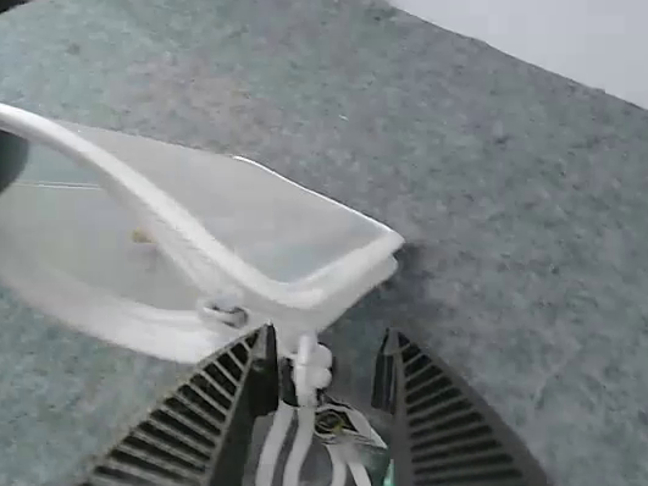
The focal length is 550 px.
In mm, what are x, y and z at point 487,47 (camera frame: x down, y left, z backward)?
(-172, -143, -480)

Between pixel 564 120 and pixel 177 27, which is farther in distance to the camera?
pixel 177 27

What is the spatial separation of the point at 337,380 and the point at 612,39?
1.104 ft

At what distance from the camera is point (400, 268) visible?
0.331 m

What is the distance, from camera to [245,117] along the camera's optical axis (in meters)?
0.424

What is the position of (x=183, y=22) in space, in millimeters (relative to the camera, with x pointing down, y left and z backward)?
(-207, 132, -515)

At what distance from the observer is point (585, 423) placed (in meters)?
0.273

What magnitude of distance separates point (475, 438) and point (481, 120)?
1.198 ft

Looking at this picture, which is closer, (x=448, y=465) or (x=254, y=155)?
(x=448, y=465)

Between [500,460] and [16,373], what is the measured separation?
10.99 inches

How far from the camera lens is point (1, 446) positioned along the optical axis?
0.265m

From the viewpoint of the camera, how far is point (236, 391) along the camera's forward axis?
10.4 centimetres

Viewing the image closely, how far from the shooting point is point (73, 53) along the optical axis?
485 mm

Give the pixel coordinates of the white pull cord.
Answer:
[310, 366]

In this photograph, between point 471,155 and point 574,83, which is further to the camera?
point 574,83

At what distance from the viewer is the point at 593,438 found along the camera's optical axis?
0.268 m

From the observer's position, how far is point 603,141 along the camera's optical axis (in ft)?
1.320

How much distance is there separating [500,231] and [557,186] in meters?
0.061
